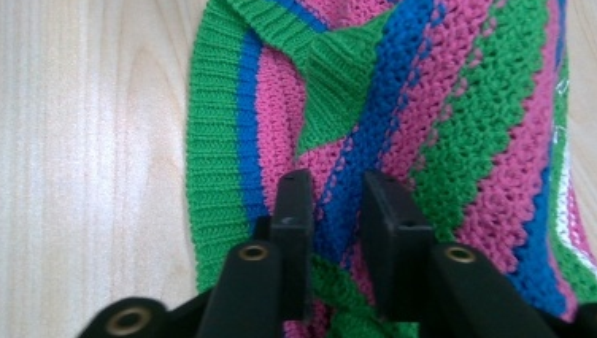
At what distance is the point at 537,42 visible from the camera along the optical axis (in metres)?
0.074

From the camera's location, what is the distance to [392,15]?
0.274 ft

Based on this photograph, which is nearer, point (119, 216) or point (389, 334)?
point (389, 334)

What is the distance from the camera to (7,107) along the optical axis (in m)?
0.116

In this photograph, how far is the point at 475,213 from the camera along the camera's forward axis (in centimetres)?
7.3

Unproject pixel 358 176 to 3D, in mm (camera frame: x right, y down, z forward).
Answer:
(16, 2, 92)

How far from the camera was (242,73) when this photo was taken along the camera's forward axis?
114 millimetres

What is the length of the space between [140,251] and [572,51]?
0.200 metres

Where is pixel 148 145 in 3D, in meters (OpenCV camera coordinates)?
(-0.051, -0.008, 0.118)

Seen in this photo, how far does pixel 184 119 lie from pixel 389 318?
0.093 meters

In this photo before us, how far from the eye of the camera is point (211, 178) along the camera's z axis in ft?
0.333

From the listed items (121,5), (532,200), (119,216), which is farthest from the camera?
(121,5)

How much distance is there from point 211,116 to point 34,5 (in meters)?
0.089

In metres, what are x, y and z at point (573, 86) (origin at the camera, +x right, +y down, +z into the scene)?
(0.123, -0.037, 0.152)

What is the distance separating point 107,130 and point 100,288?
0.051m

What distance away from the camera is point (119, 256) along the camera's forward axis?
0.347 feet

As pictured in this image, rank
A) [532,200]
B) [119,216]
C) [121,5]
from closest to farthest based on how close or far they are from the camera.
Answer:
1. [532,200]
2. [119,216]
3. [121,5]

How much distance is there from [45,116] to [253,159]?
0.247ft

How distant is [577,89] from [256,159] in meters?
0.148

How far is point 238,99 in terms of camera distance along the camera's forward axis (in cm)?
11.0

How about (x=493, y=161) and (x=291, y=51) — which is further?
(x=291, y=51)

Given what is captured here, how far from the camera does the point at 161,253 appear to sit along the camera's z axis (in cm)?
10.8

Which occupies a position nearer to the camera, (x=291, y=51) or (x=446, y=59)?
(x=446, y=59)
